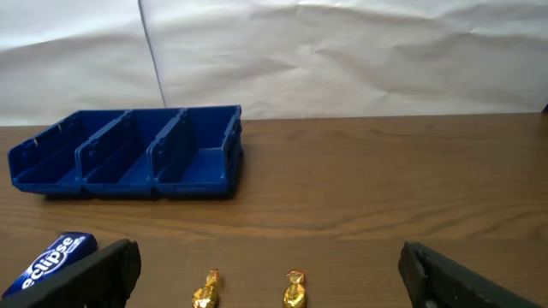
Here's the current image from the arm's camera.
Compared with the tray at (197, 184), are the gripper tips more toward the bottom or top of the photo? bottom
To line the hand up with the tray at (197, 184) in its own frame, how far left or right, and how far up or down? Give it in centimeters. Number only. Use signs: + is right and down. -10.3, 13.2
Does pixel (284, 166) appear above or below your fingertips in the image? above
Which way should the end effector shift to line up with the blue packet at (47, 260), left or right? left
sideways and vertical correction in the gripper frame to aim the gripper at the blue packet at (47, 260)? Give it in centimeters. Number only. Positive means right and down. -22.7, 14.9
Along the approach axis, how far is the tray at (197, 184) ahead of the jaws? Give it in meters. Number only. 0.231
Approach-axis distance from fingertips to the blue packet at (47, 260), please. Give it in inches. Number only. 4.6
